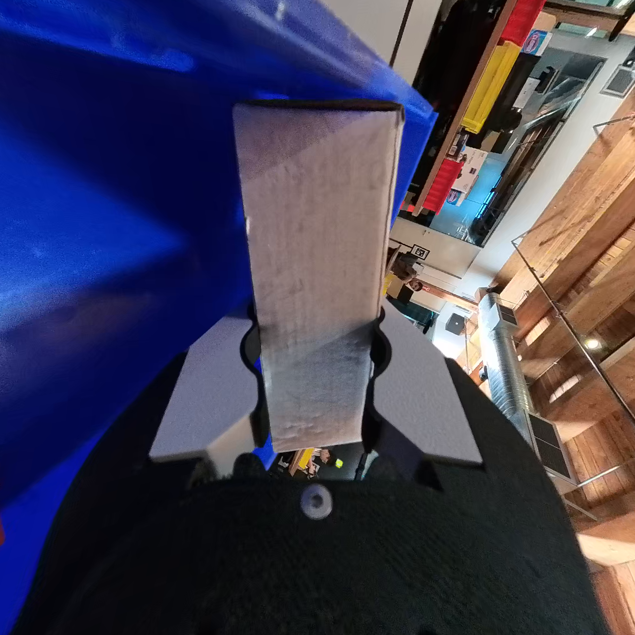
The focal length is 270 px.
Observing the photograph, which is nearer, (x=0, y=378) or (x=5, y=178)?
(x=5, y=178)

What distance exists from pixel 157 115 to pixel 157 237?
55 millimetres

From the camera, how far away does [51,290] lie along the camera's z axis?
0.111m

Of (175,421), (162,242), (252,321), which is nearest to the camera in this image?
(175,421)

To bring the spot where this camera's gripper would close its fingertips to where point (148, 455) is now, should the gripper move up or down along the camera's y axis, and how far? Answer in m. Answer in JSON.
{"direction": "down", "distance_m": 0.046}

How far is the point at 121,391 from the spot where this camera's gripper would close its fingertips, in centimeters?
13.9

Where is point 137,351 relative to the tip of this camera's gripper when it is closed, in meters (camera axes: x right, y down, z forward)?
(-0.112, 0.036, 0.013)

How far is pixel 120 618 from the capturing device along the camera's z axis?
0.038 m

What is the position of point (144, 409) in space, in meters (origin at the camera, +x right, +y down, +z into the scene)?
(-0.047, 0.025, 0.072)

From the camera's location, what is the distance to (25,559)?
6.28 inches

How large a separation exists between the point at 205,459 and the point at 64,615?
2.7cm

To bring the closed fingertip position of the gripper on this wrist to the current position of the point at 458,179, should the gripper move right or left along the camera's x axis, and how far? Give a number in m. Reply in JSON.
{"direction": "right", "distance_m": 0.940}

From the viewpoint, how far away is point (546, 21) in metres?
2.519

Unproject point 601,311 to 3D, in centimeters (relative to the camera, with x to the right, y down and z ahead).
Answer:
(370.7, -8.0, 348.2)

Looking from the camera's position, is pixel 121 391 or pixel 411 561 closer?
pixel 411 561

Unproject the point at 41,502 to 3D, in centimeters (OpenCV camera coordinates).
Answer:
(-15.8, 10.6, 15.2)

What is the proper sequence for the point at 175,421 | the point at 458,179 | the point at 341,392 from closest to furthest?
the point at 175,421
the point at 341,392
the point at 458,179

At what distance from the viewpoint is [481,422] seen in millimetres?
69

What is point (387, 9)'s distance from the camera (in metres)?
0.266

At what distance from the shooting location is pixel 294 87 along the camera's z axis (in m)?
0.103

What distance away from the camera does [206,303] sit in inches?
8.06

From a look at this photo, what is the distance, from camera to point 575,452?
3.053 meters

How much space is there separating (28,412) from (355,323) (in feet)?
0.514

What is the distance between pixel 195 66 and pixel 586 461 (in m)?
4.383

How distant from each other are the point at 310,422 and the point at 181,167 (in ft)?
0.484

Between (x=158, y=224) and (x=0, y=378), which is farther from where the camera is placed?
(x=158, y=224)
